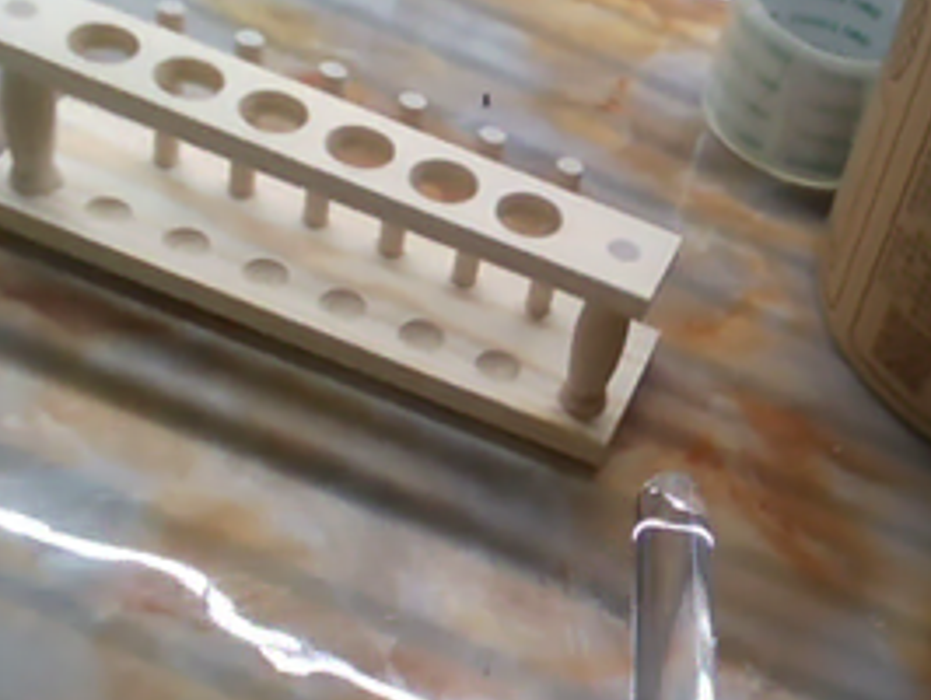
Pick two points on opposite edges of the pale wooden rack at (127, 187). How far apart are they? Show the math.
True size ≈ 23.4 cm
Edge pixels: (0, 80), (657, 341)
Size in the image = √((657 − 0)² + (341 − 80)²) = 707 px
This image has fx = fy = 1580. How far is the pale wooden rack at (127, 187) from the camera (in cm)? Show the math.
Distance = focal length × true size / size in the image = 1580 × 23.4 / 707 = 52.3 cm
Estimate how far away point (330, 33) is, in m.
0.675
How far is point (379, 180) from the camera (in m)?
0.490
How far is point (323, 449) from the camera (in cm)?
52.2
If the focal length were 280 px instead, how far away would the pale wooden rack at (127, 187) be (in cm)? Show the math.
Distance = focal length × true size / size in the image = 280 × 23.4 / 707 = 9.3 cm
